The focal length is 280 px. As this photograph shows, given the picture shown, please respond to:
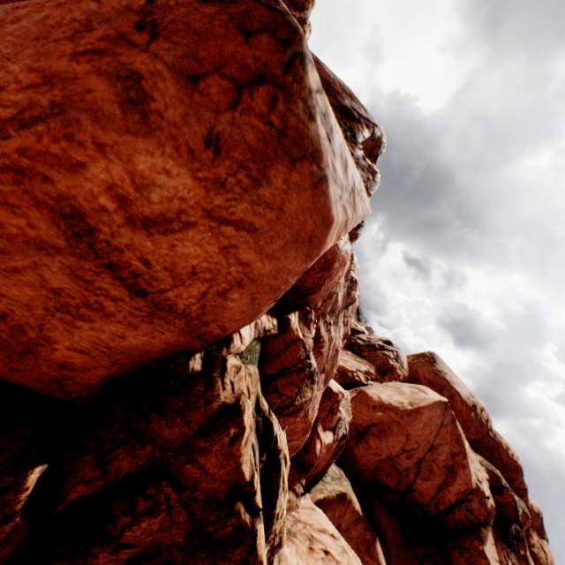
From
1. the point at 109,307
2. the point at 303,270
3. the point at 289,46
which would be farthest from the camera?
the point at 303,270

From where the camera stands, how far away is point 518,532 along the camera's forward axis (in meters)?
32.5

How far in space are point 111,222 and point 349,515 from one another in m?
24.2

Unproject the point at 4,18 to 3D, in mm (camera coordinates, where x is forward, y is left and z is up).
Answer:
(2062, 2027, 1930)

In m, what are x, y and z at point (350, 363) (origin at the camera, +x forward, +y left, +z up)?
(39.34, -9.53, -11.25)

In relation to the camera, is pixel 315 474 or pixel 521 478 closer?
pixel 315 474

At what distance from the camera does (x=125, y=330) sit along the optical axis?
8.15ft

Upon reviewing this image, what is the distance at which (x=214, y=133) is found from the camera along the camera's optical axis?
2.02 meters

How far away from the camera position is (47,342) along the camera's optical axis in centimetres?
241

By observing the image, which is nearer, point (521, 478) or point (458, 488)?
point (458, 488)

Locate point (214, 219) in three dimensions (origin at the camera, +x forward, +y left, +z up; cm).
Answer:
(229, 55, 51)

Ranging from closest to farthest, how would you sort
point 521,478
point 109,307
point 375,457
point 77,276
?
point 77,276 → point 109,307 → point 375,457 → point 521,478

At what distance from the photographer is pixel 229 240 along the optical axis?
7.86ft

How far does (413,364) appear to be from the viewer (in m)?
43.0

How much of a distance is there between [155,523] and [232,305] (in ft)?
6.88

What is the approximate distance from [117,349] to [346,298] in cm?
630

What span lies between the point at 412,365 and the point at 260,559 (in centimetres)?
4583

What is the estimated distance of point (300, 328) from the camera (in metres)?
5.75

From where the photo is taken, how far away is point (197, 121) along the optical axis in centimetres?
197

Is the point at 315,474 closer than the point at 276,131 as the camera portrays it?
No

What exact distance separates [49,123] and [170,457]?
2943 millimetres

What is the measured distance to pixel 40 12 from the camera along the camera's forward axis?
79.5 inches

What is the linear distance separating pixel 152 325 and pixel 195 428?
1.18m
